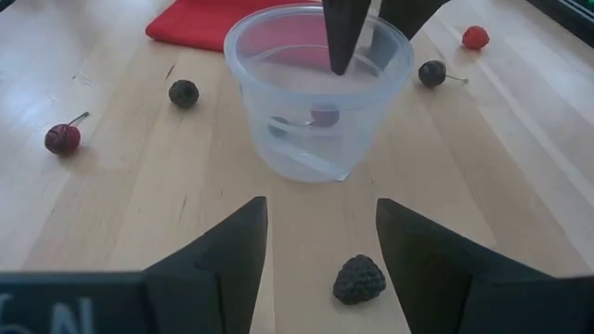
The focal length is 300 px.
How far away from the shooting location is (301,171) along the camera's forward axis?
20.7cm

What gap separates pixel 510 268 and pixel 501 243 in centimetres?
16.1

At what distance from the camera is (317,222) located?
0.198 meters

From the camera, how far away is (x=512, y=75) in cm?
31.8

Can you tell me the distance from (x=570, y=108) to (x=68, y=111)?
0.459 meters

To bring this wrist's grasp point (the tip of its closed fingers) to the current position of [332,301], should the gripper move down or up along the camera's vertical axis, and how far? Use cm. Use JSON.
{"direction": "down", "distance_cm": 5.5}

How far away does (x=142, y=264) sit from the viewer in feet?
0.577

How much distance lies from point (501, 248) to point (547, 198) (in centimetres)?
6.4

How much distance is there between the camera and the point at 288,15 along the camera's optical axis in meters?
0.200

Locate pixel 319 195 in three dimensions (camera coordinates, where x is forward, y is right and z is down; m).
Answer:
(0.212, 0.016, 0.019)

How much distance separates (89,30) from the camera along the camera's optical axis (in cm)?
35.4

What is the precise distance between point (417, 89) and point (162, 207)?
9.85 inches

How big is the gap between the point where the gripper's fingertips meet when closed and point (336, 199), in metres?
0.102

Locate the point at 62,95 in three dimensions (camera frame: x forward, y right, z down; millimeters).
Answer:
(274, -215, -67)

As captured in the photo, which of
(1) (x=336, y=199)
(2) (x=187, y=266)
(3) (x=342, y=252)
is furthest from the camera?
(1) (x=336, y=199)

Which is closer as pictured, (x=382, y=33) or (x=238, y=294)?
(x=238, y=294)

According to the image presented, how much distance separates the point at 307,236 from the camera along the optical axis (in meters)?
0.191

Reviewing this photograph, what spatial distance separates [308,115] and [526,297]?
123mm

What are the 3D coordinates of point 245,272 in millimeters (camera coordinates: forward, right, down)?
(80, -14, 27)

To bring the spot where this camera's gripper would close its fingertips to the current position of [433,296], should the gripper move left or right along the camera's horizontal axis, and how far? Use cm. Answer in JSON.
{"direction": "right", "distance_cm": 2.1}

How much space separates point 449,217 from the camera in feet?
0.667

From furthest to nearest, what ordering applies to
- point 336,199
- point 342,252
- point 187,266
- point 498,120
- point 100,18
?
point 100,18, point 498,120, point 336,199, point 342,252, point 187,266

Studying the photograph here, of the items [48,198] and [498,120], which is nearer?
[48,198]

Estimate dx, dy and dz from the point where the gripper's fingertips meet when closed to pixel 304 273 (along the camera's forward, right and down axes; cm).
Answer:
(6.7, -0.6, 4.3)

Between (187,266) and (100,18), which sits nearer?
(187,266)

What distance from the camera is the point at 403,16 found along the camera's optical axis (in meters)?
0.194

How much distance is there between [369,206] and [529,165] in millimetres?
139
